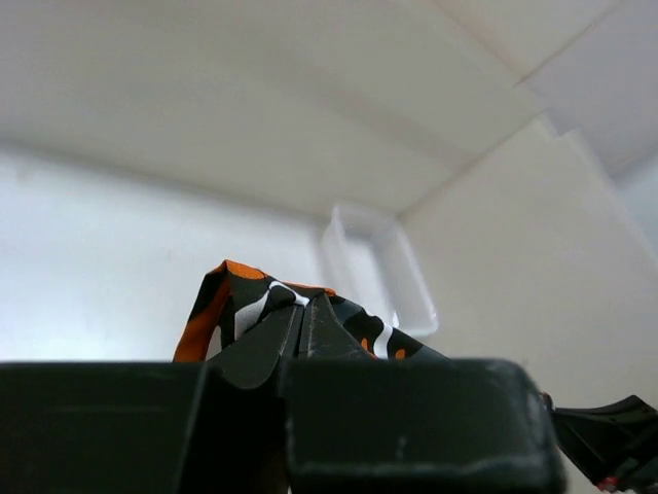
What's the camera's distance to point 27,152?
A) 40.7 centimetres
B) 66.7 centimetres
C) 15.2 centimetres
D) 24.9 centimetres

B)

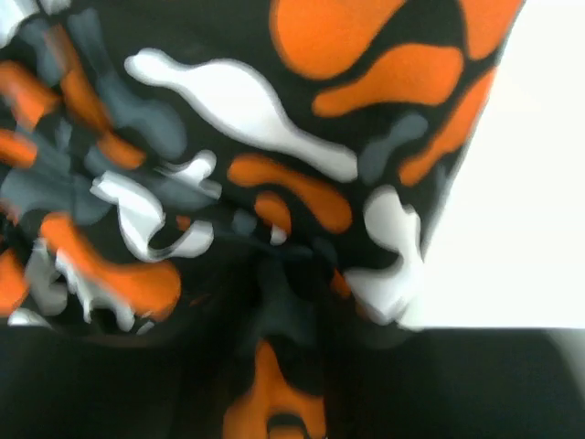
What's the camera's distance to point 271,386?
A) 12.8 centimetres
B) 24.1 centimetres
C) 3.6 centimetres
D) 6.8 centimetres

A)

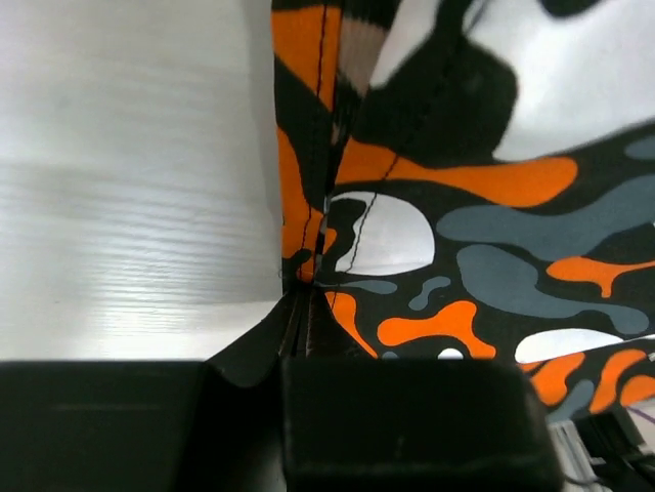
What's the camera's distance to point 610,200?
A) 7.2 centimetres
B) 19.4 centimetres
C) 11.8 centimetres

C)

